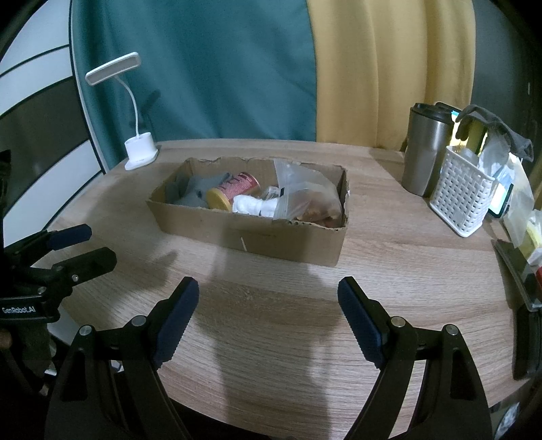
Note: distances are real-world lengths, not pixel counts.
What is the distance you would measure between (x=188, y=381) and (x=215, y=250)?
16.9 centimetres

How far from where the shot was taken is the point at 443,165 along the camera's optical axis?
23.5cm

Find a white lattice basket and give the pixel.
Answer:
(456, 200)

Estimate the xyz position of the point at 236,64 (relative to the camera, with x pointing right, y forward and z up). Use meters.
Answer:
(-0.077, 0.406, 0.391)

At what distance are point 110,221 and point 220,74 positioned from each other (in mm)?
439

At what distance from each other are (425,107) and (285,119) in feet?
1.173

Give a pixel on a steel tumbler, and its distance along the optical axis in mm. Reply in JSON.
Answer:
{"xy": [424, 152], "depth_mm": 265}

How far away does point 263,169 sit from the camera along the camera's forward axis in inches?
12.09

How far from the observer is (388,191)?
33.7cm

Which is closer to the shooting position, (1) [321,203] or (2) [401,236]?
(1) [321,203]

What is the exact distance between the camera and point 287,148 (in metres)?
0.502

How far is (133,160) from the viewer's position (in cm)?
51.2

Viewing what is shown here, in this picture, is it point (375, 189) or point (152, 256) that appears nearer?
point (152, 256)

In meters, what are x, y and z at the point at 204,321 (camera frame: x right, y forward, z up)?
(-0.067, 0.195, -0.105)

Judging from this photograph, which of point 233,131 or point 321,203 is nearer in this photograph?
point 321,203

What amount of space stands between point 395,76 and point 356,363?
0.561 meters

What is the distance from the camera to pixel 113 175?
506 millimetres

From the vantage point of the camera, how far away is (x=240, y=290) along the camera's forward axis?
8.70 inches

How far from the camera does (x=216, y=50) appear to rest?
38.1 centimetres

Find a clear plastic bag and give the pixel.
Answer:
(305, 196)
